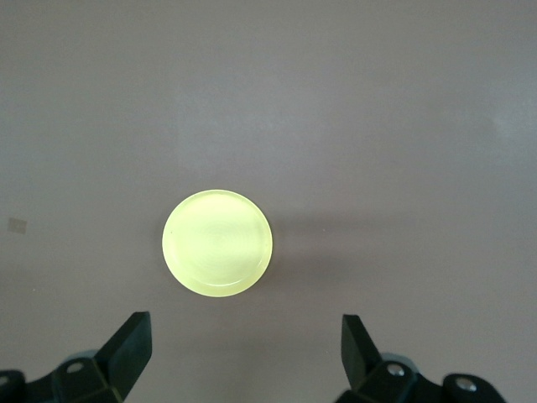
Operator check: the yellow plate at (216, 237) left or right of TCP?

In the photo, the yellow plate at (216, 237) is found to the left of the gripper.

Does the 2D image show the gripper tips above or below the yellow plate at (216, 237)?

The gripper tips appear below the yellow plate at (216, 237) in the 2D image.

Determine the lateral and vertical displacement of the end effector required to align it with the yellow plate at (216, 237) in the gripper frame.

The sideways and vertical offset from the gripper's axis to the yellow plate at (216, 237) is 8 cm left and 5 cm down.

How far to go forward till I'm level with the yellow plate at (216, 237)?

The approach-axis offset between the TCP and the yellow plate at (216, 237) is 40 cm.

